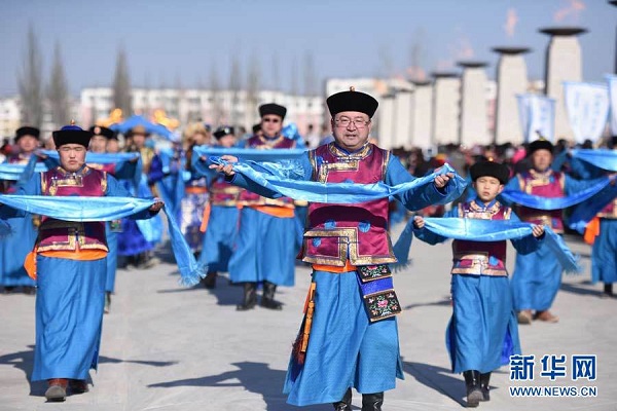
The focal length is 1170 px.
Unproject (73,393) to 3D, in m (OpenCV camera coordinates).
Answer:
(-1.59, 1.27, 7.93)

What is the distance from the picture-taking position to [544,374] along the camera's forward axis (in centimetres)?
866

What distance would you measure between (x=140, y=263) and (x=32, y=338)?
5738 millimetres

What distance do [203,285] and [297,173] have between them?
272 inches

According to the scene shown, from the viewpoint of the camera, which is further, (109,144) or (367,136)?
(109,144)

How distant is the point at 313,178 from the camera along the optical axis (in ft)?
23.0

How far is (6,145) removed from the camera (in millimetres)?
13188

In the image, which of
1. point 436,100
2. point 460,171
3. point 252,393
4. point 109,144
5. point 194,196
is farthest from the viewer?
point 436,100

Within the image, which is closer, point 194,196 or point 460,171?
point 194,196

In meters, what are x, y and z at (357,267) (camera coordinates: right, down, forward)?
(0.28, 0.36, 6.80)

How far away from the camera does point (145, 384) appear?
819 cm

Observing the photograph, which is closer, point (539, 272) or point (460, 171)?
point (539, 272)

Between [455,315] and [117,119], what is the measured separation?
12.2 meters

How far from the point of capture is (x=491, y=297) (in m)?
8.02

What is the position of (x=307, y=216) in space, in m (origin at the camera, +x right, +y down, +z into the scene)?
(0.00, 0.07, 7.07)

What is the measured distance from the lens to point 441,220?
8.02 m

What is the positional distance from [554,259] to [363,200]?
16.9ft

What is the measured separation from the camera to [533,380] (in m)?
8.41

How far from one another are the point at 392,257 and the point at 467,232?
4.41 ft

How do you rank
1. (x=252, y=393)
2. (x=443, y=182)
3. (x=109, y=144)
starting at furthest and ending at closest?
1. (x=109, y=144)
2. (x=252, y=393)
3. (x=443, y=182)

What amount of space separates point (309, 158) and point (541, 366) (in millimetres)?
3006

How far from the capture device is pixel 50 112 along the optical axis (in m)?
66.6

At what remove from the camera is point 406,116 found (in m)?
58.2
